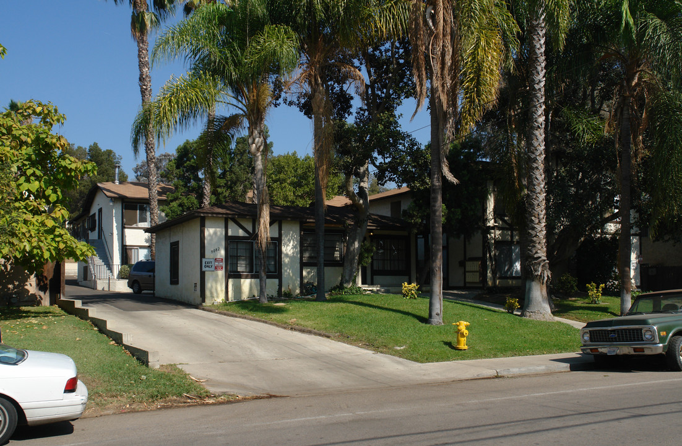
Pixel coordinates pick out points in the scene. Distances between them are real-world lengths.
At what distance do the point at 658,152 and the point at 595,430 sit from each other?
12.6 metres

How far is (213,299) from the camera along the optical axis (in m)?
20.4

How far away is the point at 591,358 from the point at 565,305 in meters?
8.36

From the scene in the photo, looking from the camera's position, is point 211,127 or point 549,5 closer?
point 549,5

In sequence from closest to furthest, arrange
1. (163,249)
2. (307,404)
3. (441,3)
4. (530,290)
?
(307,404), (441,3), (530,290), (163,249)

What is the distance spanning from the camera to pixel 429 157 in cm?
2205

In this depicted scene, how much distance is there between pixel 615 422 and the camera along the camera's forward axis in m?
6.63

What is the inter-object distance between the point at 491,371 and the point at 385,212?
21.4 meters

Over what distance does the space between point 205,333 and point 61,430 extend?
7690 millimetres

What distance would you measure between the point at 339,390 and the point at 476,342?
17.1 ft

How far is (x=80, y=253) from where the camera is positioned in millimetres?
13820

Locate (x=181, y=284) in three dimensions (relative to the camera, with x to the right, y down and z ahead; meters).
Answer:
(-6.64, 2.57, 22.48)

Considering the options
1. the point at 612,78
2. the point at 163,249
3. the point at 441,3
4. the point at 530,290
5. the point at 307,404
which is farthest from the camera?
the point at 163,249

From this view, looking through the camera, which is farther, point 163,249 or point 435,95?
point 163,249

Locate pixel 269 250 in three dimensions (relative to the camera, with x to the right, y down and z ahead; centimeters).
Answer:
(-291, 112, 2197)

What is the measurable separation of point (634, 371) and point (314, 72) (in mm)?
12734

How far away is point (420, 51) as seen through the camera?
14.5 meters

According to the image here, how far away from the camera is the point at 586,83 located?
18.4 m

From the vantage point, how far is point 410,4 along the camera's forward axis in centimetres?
1468

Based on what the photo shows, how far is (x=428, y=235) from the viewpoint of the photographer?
88.9 ft

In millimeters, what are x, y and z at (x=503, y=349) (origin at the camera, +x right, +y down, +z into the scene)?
(3916, 3036, 13000)

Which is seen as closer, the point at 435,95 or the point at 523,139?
the point at 435,95

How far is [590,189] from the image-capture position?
69.9 ft
